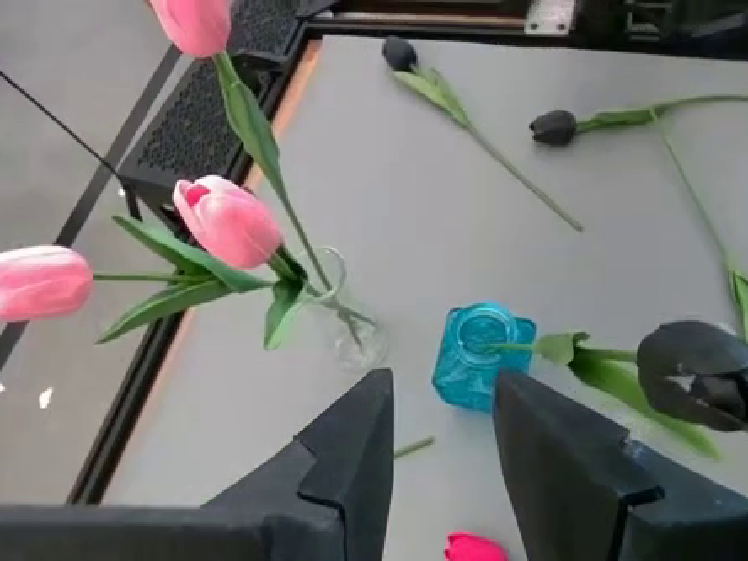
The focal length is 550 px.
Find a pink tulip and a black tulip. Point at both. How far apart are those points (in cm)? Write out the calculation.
Pink tulip: at (36, 278), depth ≈ 23.6 cm
Black tulip: at (551, 127), depth ≈ 56.0 cm
Gap in the image plane ≈ 36.3 cm
Depth gap = 56.0 − 23.6 = 32.4 cm
Total distance = √(gap in the image plane² + depth gap²) = √(36.3² + 32.4²) = 48.7 cm
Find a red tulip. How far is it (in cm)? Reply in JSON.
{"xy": [477, 556], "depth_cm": 39.7}
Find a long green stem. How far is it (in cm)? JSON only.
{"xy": [487, 145], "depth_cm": 58.9}
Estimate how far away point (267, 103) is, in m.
0.66
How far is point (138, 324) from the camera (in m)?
0.29
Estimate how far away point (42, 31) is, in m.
2.35
